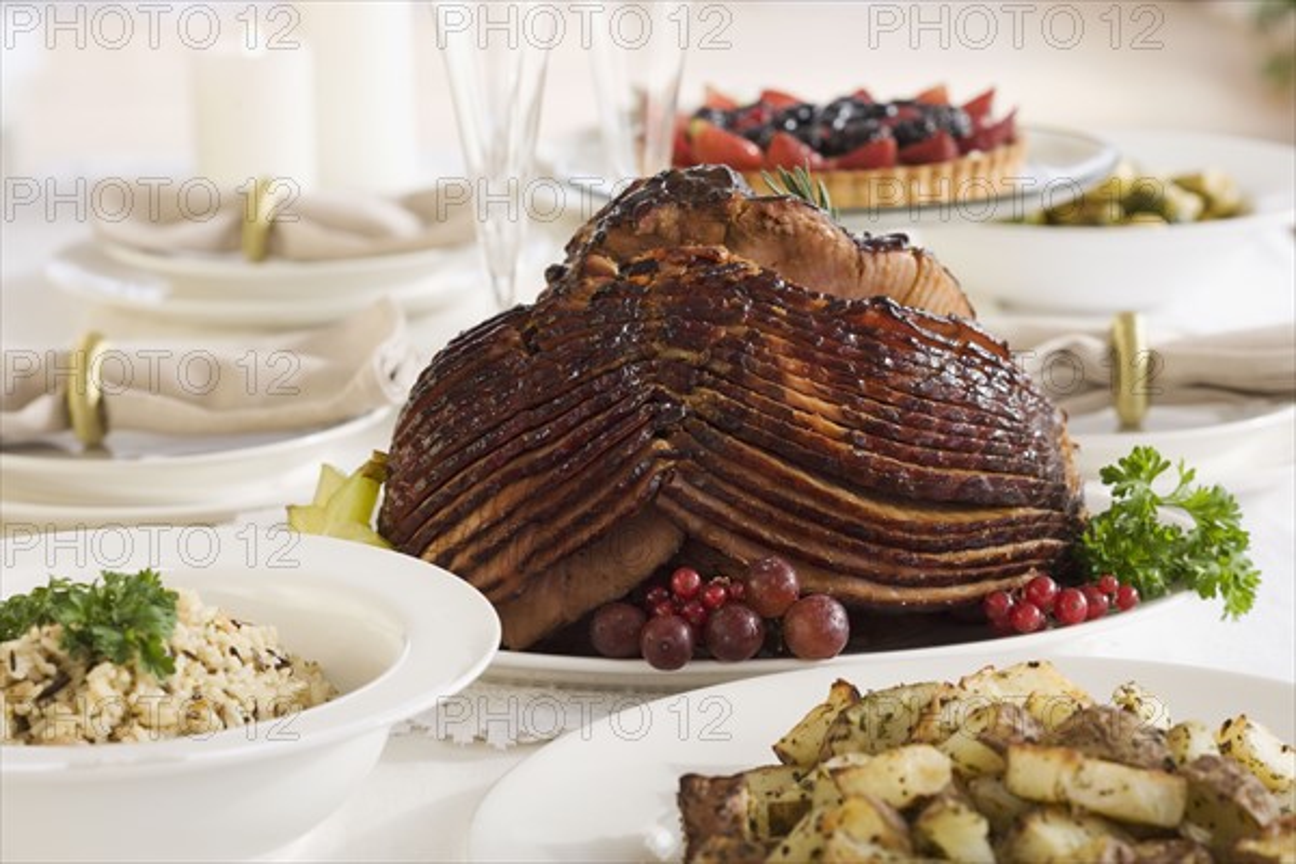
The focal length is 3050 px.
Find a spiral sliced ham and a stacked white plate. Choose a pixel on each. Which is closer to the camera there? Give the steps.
Spiral sliced ham: pixel (724, 433), depth ≈ 126.8 cm
Stacked white plate: pixel (262, 286), depth ≈ 177.7 cm
Comparison: 126.8 < 177.7
Answer: spiral sliced ham
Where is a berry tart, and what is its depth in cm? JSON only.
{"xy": [860, 143], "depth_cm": 182.1}
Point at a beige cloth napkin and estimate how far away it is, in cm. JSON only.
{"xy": [290, 223], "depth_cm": 179.1}
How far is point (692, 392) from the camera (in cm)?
127.1
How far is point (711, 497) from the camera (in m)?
1.266
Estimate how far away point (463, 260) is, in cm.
185.2
